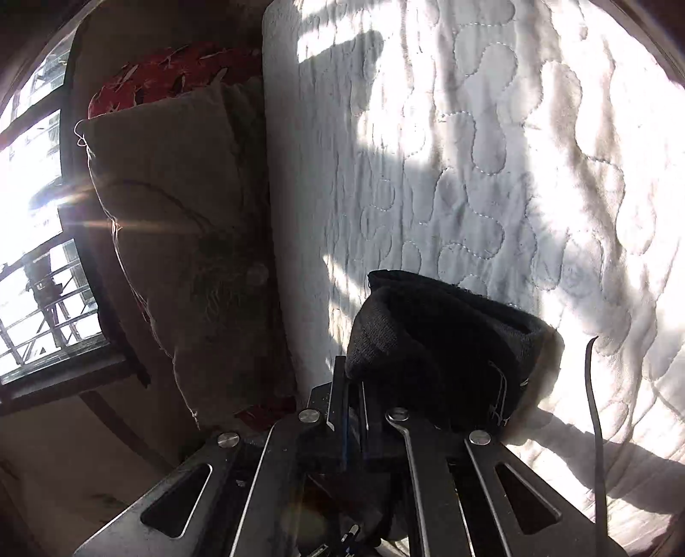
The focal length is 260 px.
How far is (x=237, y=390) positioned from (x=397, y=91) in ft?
1.804

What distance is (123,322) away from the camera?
593 mm

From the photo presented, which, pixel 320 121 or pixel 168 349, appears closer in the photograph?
pixel 320 121

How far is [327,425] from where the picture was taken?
7.9cm

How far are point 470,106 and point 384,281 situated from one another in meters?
0.094

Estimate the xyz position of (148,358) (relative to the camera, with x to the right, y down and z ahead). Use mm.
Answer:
(-689, 219, 690)

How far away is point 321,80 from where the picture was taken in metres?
0.144

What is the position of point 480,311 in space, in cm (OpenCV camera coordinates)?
(5.4, 0.7, 9.9)

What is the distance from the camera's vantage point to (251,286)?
1.323ft

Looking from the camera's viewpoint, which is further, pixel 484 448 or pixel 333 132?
pixel 333 132

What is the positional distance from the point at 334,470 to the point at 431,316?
74 millimetres

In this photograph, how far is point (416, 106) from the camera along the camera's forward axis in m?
0.096

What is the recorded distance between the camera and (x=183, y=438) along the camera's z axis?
3.014 feet

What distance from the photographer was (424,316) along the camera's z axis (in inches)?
4.42

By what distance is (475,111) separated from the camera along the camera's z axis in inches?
2.90

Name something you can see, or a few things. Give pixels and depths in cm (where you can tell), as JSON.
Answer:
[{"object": "thin dark cord", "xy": [589, 386]}, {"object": "bed cover", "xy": [492, 171], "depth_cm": 8.0}, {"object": "barred window", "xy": [38, 266]}]

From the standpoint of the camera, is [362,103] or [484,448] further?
[362,103]

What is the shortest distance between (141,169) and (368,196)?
0.934 ft
